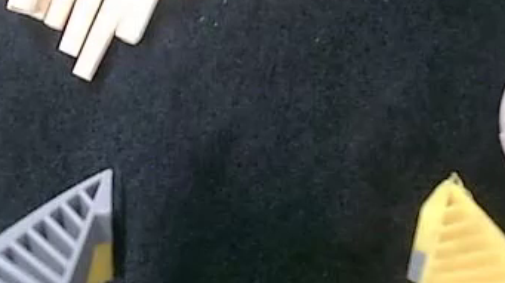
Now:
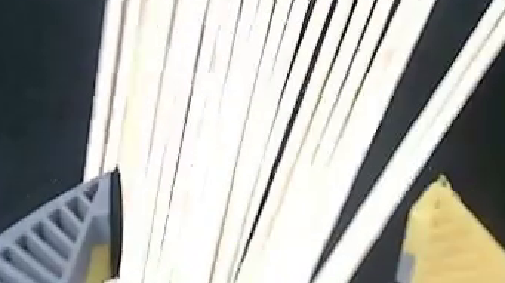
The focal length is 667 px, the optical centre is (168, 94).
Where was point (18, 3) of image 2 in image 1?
out of view
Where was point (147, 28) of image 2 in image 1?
out of view
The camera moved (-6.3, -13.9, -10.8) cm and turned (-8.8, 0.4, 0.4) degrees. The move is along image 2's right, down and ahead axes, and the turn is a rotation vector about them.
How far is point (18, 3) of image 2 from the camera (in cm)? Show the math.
In image 1: out of view, so can't triangulate
Depth by eye ~ 31.1 cm
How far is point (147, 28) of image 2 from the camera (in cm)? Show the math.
In image 1: out of view, so can't triangulate
Depth by eye ~ 29.7 cm
